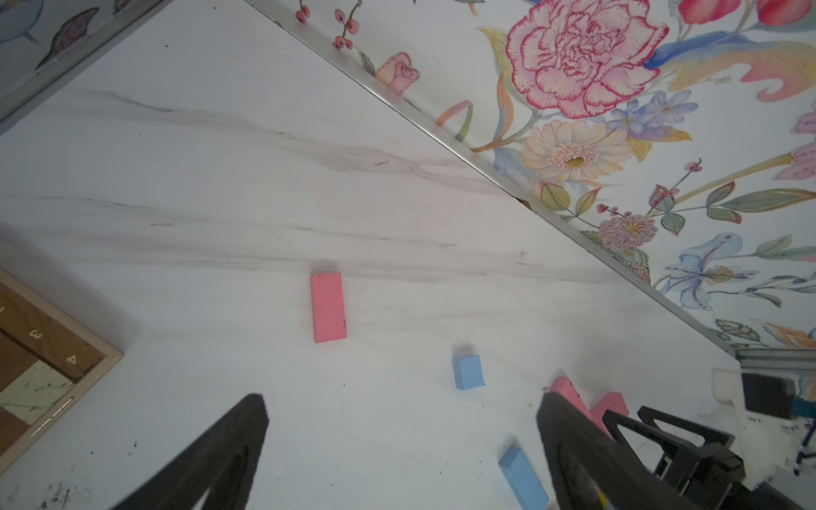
**Question:** Closer to the jaws, the blue cube at <468, 378> or is it the pink block at <327, 285>?
**Answer:** pink block

